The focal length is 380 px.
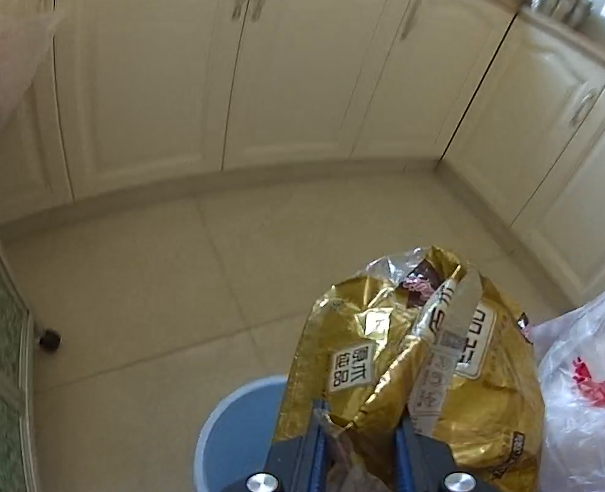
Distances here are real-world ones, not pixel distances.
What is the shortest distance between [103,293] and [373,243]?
0.74 m

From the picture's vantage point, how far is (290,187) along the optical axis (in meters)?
1.20

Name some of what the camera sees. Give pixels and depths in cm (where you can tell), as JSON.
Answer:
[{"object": "blue-grey round bin", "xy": [237, 428], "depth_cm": 46.1}, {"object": "crumpled gold snack bag", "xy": [416, 360]}]

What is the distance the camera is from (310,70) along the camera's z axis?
3.070 ft

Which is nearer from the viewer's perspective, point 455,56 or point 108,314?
point 108,314

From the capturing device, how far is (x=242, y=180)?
1.13 m

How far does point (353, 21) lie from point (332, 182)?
0.55 meters

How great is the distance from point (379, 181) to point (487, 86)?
53.4 centimetres

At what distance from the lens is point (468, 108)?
1.26 m

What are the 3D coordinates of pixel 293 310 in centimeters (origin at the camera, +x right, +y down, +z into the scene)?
(-2.1, 14.9, 87.4)

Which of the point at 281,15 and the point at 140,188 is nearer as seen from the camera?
the point at 281,15

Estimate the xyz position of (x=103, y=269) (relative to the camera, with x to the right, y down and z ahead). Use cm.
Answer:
(-49.9, 3.6, 85.6)

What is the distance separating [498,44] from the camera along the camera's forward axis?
1.06 metres

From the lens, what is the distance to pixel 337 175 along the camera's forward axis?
128.9 cm

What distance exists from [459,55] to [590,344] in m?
1.11

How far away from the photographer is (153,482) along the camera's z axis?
54.7cm

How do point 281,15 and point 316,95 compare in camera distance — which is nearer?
point 281,15

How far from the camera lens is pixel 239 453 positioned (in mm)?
476
